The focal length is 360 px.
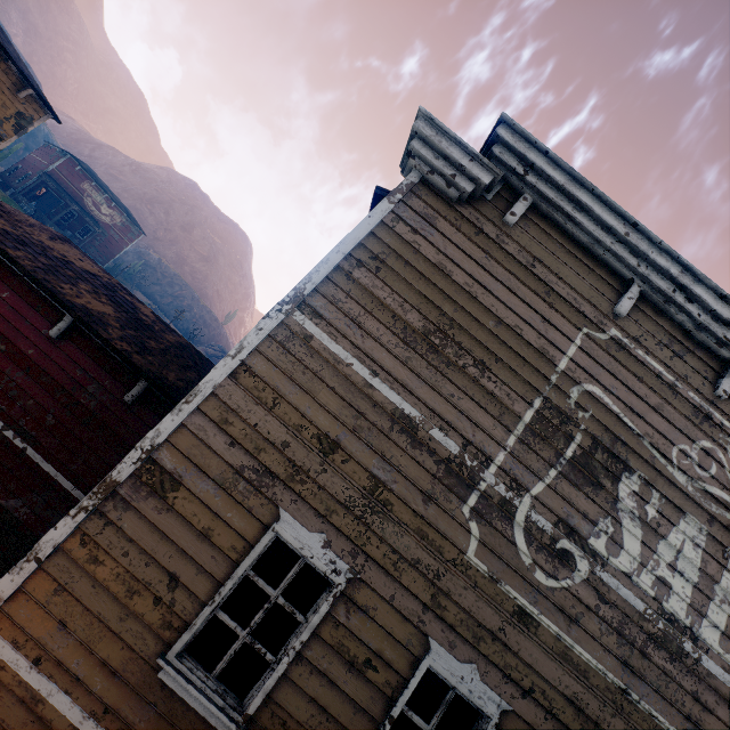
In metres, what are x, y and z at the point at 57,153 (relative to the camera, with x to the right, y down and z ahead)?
(-31.79, -21.88, 37.75)

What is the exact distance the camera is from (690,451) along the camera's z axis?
4625 mm

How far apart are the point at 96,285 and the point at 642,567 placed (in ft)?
34.5

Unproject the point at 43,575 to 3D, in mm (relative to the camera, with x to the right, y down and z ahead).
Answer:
(-2953, 1936, 3357)

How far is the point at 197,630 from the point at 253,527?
1.00 m

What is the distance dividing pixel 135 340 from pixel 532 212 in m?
7.23

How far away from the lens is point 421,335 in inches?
174

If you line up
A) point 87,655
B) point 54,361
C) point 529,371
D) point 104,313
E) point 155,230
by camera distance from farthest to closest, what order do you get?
point 155,230, point 104,313, point 54,361, point 529,371, point 87,655

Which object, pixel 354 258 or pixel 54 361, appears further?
pixel 54 361

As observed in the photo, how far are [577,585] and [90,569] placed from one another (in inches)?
196

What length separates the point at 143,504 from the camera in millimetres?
3588

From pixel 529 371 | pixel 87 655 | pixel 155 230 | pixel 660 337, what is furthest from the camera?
pixel 155 230

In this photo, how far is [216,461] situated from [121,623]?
1.60 m

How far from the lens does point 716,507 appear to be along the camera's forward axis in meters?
4.52

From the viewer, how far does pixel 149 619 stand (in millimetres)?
3393

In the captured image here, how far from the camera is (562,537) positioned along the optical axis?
4.12 metres

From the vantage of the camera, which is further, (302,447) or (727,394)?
(727,394)

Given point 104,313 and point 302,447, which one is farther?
point 104,313

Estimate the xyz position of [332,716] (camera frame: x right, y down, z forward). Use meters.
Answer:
(-0.31, 3.33, 3.45)

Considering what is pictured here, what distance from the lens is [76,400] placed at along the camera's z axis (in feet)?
20.8

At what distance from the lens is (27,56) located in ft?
261

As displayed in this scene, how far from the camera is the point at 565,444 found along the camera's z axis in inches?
173

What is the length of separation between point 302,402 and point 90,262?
793 centimetres
